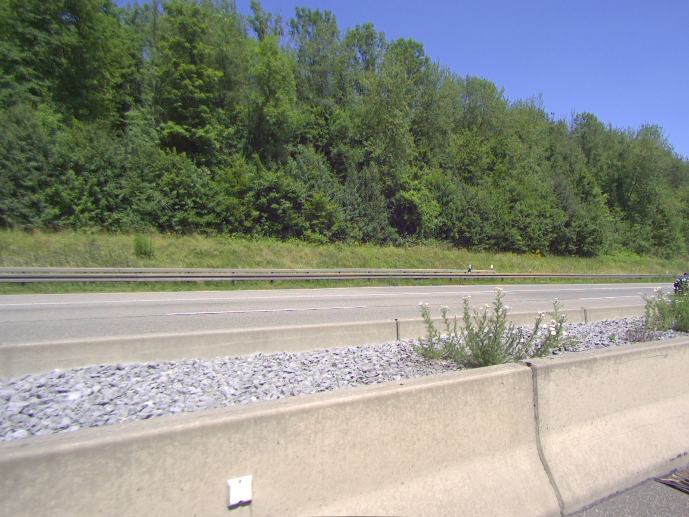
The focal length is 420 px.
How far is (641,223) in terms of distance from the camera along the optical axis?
6006 centimetres

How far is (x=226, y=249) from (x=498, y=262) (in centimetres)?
2319

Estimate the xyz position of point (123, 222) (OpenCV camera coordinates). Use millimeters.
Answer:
(-12388, -1954, 24296)

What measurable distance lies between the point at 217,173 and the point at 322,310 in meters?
19.9

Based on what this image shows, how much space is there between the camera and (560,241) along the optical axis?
4454 centimetres

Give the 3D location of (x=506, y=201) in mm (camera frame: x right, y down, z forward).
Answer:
(16793, -5659, 43398)

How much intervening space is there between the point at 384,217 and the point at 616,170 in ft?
156

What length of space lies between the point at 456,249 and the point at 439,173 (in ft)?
26.0

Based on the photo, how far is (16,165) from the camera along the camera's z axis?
71.8ft

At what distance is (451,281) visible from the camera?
27528 millimetres

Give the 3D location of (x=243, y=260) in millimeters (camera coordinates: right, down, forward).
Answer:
(-5848, 92, 24715)

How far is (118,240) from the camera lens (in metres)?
22.4

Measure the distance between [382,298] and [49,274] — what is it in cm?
1297

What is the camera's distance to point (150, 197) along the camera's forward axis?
24250 mm

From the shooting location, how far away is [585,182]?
51.8 metres

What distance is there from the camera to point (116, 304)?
11947 millimetres

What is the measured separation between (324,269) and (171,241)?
8.58m

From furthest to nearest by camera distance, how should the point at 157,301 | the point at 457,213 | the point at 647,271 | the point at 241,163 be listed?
the point at 647,271, the point at 457,213, the point at 241,163, the point at 157,301

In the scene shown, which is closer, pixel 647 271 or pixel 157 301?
pixel 157 301

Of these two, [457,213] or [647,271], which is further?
[647,271]

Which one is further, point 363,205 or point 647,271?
point 647,271

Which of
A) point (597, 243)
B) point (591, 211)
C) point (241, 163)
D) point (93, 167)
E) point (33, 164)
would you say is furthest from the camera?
point (597, 243)

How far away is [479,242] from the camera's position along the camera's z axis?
38.6 meters
